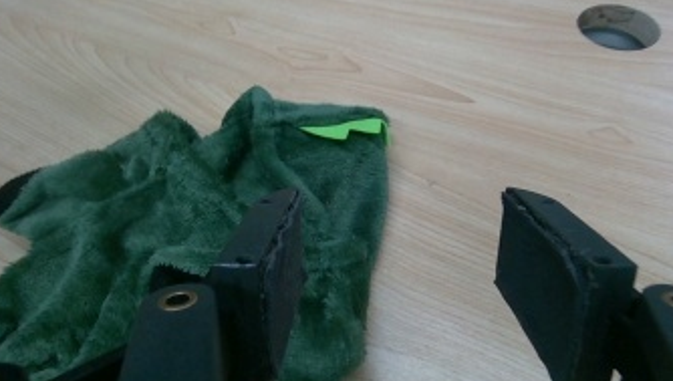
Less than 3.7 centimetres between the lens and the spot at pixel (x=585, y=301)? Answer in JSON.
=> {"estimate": false}
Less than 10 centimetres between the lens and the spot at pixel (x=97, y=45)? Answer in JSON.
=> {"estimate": false}
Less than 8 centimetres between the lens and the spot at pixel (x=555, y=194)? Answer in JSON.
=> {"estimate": false}
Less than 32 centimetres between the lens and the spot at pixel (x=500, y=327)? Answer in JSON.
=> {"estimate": true}
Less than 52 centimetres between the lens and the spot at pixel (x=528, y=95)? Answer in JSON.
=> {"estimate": true}
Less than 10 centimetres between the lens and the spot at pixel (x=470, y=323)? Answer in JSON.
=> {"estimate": false}
